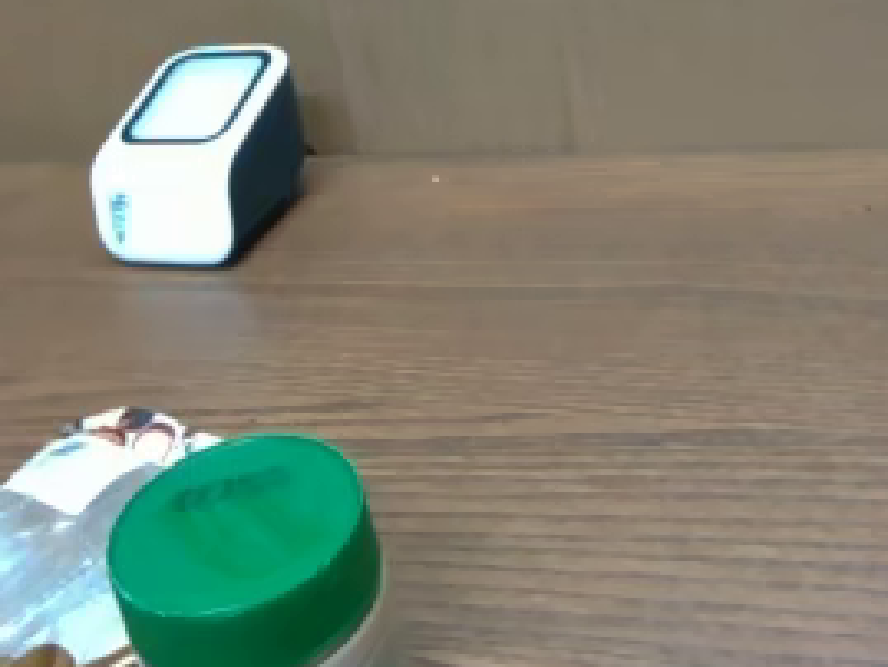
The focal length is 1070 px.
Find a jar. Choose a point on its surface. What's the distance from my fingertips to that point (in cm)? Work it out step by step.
Where the fingertips would meet: pixel (437, 596), depth: about 9.5 cm
Jar: pixel (245, 556), depth: about 25.5 cm
Forward = object depth - fingertip depth = 25.5 - 9.5 = 16.0 cm
Right of the fingertips: about -4.6 cm
Down from the fingertips: about 4.9 cm
Distance = sqrt(forward^2 + right^2 + down^2) = sqrt(16.0^2 + (-4.6)^2 + 4.9^2) = 17.4 cm
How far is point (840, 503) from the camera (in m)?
0.35
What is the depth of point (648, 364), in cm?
44.1
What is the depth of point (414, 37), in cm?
65.8
